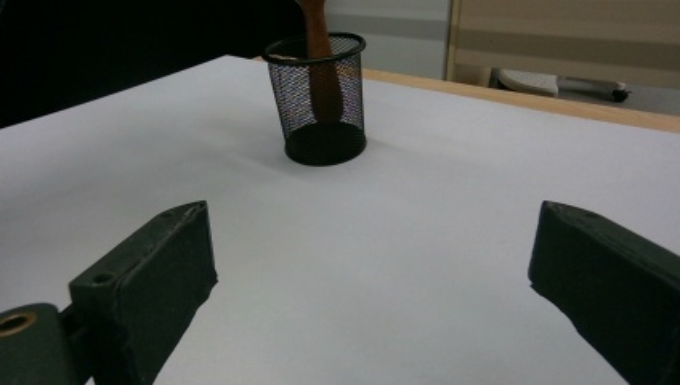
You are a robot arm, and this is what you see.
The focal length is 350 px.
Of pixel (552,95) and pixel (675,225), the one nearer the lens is pixel (675,225).
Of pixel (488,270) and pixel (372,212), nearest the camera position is pixel (488,270).
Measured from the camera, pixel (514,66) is 53 inches away.
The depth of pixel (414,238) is 9 inches.
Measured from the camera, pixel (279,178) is 12 inches away.
